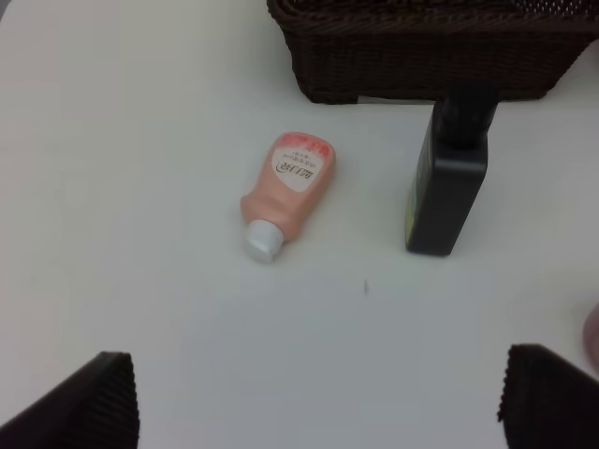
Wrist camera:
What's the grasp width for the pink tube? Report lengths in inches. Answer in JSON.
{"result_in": 1.9}
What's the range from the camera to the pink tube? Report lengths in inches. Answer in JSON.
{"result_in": 16.8}
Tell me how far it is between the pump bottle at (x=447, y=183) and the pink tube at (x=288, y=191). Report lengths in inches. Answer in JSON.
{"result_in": 4.9}
